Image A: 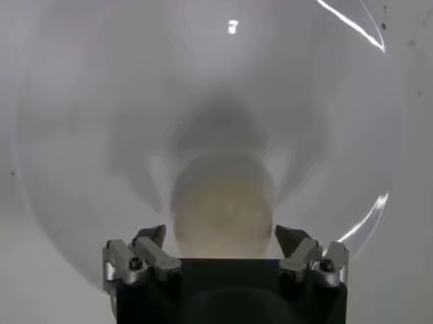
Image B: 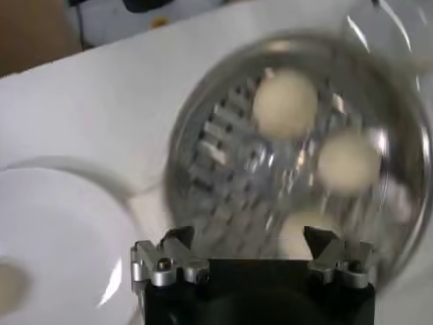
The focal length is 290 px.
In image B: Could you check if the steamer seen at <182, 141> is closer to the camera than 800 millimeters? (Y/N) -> Y
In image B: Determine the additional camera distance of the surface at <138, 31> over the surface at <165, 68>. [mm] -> Roughly 460 millimeters.
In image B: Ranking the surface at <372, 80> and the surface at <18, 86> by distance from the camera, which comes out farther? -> The surface at <18, 86> is the more distant one.
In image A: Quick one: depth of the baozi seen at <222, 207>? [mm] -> I'd say 244 millimeters.
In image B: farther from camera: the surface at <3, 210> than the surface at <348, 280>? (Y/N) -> Y
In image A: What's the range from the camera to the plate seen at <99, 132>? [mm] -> 233 millimeters from the camera.
